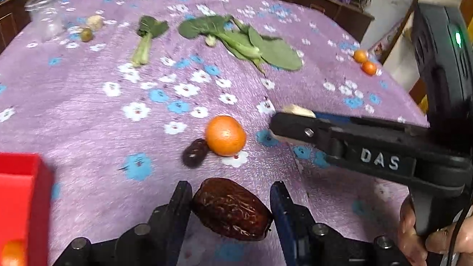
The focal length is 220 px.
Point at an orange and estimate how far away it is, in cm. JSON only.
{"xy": [225, 136], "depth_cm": 17.9}
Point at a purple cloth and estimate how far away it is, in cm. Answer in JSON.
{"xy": [65, 98], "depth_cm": 20.1}
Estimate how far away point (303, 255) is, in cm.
6.6
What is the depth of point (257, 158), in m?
0.205
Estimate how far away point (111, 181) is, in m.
0.159
